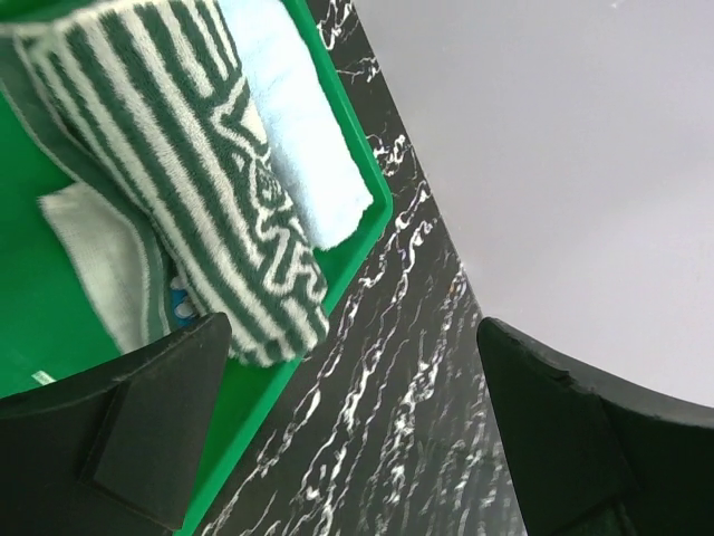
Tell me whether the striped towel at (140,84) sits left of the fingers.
Yep.
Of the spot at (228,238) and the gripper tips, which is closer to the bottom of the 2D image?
The gripper tips are closer to the bottom edge than the spot at (228,238).
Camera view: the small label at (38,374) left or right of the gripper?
Left, judging by the image.
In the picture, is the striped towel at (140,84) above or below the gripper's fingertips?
The striped towel at (140,84) appears above the gripper's fingertips in the picture.
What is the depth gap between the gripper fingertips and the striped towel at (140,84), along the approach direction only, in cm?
10.7 centimetres or so.
